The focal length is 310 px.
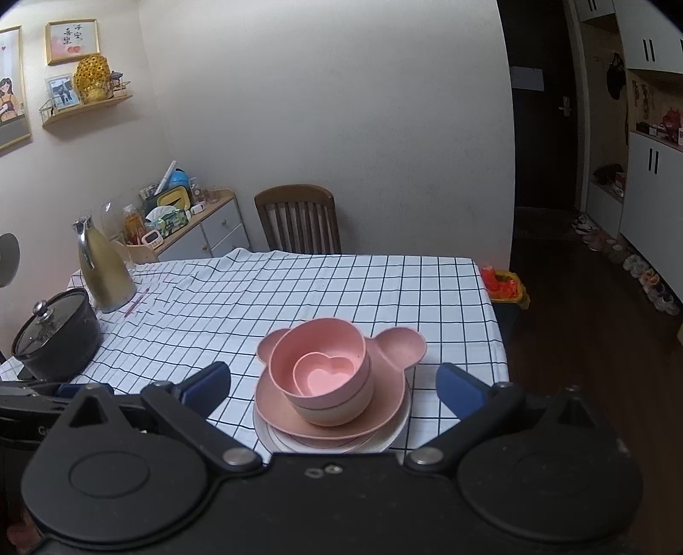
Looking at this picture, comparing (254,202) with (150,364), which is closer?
(150,364)

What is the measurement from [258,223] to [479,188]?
106.0 centimetres

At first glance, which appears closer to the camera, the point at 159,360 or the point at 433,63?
the point at 159,360

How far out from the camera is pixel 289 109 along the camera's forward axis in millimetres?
1185

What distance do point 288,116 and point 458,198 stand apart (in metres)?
0.80

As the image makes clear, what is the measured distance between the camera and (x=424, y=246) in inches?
55.28

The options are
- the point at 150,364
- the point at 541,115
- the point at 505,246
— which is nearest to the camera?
the point at 150,364

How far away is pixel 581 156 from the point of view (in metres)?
2.04

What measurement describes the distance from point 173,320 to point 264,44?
1162 mm

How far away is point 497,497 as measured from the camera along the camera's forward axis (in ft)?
0.14

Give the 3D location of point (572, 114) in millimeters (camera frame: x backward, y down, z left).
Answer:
(-1898, -1569, -2117)

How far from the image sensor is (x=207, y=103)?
122.4 centimetres

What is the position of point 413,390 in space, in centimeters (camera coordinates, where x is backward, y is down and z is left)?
(-41.6, 13.8, -10.8)

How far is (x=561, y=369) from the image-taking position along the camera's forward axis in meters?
1.15

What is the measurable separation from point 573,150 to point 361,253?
2.41m

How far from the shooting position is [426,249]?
1.41 metres

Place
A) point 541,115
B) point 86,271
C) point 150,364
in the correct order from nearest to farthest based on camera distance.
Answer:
point 150,364 < point 86,271 < point 541,115

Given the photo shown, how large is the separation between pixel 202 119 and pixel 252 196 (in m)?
0.47

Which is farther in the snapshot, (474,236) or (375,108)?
(474,236)

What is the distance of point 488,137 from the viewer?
3.450ft

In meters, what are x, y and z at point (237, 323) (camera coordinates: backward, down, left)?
(-0.618, 0.067, 0.195)

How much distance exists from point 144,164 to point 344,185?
0.98 meters

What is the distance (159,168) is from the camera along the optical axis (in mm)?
1365
